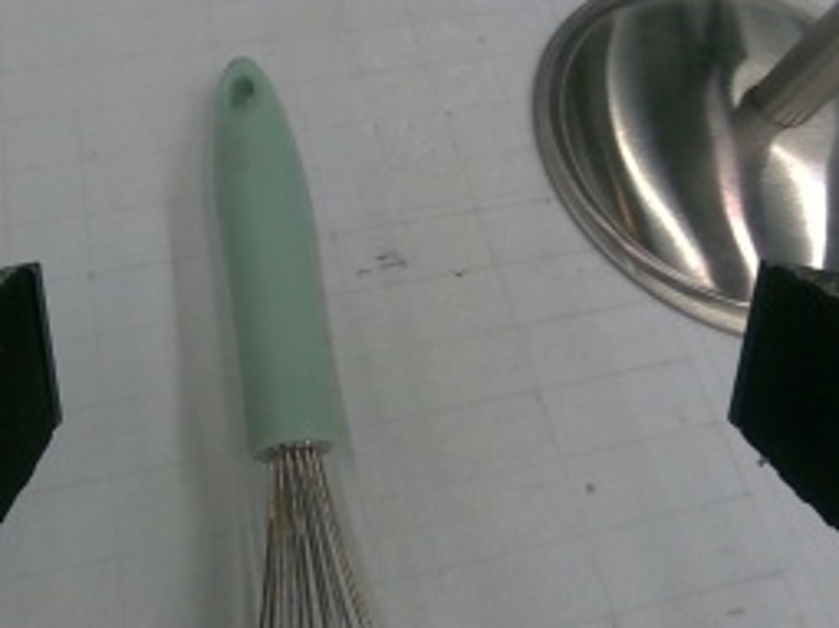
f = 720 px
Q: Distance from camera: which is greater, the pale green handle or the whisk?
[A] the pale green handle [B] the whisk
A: [A] the pale green handle
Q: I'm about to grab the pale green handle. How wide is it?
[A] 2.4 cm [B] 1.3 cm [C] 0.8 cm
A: [A] 2.4 cm
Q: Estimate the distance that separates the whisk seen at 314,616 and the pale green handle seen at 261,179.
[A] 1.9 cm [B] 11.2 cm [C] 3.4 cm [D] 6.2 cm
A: [B] 11.2 cm
